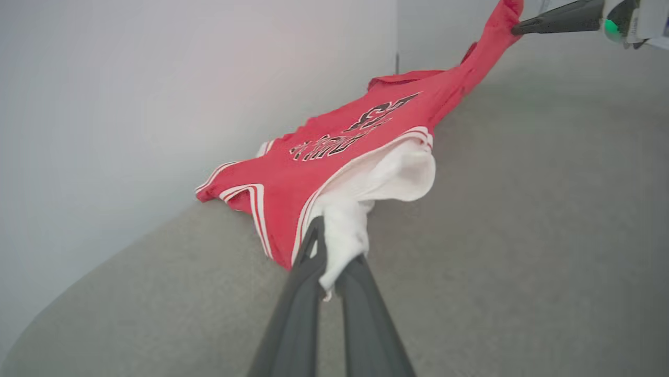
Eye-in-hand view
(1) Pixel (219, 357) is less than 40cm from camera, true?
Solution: Yes
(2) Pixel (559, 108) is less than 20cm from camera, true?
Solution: No
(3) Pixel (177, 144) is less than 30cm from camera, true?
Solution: No
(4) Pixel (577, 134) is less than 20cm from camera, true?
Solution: No
